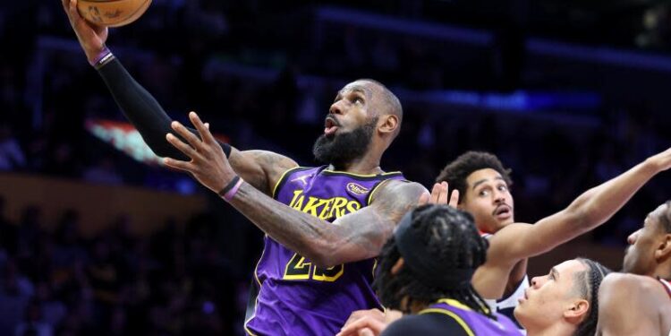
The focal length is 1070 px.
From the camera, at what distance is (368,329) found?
15.0 ft

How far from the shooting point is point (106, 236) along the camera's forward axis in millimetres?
13195

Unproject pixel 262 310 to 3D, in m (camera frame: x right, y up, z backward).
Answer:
(-0.39, -0.75, -5.64)

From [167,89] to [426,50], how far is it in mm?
7371

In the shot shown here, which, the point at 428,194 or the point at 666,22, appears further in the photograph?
the point at 666,22

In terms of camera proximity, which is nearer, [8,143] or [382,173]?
[382,173]

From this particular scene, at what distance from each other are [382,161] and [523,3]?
35.8 ft

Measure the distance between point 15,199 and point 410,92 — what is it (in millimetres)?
7861

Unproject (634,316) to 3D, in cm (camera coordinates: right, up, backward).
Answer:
(143, -71, -509)

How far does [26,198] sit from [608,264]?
26.4 feet

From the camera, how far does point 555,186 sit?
55.2ft

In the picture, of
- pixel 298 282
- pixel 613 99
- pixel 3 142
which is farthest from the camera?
pixel 613 99

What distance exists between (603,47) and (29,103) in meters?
13.2

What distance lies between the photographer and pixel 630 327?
508cm

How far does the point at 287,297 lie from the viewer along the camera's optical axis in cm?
556

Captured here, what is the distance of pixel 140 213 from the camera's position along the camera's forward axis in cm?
1459

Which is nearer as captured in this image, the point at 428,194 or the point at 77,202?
the point at 428,194

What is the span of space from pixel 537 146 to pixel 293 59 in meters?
4.56

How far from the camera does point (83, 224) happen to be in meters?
14.3

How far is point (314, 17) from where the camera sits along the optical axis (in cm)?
2044

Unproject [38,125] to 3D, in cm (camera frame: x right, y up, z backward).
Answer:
(-401, 57, -1445)

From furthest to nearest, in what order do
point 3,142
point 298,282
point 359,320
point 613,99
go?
1. point 613,99
2. point 3,142
3. point 298,282
4. point 359,320

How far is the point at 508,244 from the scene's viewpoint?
5449mm
